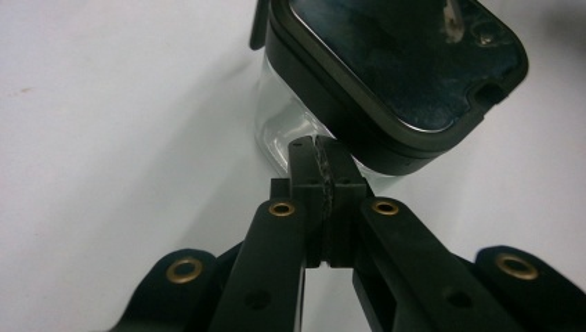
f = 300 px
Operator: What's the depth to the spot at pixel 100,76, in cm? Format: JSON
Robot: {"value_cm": 16.6}
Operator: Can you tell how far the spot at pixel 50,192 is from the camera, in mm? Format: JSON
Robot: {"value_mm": 137}
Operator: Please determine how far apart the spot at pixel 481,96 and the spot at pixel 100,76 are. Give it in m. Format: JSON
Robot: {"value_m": 0.187}
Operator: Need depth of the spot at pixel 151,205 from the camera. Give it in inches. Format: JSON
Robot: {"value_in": 5.7}
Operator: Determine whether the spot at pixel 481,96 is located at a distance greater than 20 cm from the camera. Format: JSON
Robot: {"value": false}
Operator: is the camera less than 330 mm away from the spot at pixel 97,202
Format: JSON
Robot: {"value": true}
